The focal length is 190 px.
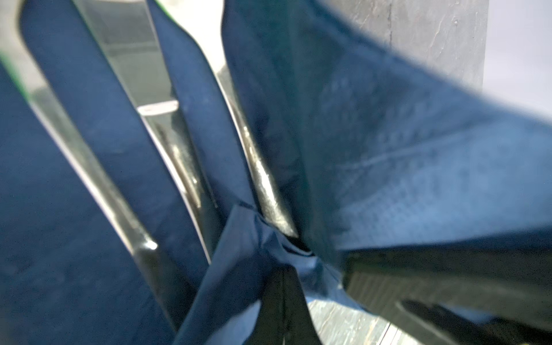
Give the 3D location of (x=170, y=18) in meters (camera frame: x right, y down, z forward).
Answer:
(-0.034, -0.044, 0.060)

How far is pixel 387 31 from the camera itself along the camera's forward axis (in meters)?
0.137

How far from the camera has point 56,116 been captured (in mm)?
48

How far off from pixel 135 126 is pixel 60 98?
0.015 meters

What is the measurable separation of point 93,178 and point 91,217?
0.010 m

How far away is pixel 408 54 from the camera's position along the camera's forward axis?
6.35 inches

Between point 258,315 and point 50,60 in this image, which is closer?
point 50,60

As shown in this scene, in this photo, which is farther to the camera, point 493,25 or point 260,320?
point 493,25

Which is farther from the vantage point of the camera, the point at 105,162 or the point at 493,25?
the point at 493,25

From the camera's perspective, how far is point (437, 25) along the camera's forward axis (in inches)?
7.54

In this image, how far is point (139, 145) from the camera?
0.189 feet

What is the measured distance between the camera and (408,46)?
0.159 metres

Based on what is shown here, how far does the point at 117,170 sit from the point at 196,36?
0.047 meters

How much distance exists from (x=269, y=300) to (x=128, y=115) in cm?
7.5

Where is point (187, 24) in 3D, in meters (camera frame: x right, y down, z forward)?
(-0.030, -0.044, 0.063)

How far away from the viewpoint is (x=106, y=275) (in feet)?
0.182

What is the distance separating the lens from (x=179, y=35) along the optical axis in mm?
62
